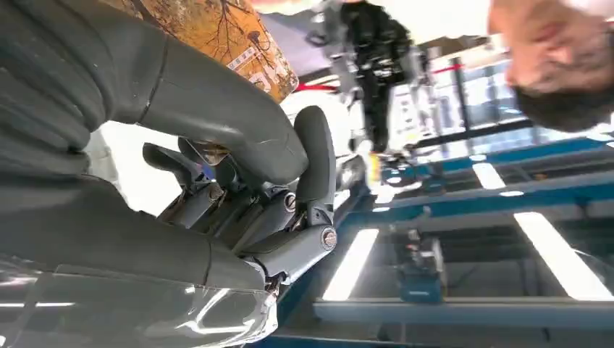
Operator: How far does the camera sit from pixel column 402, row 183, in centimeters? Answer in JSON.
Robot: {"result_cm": 205.2}
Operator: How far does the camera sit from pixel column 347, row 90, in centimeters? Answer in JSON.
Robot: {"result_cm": 184.7}
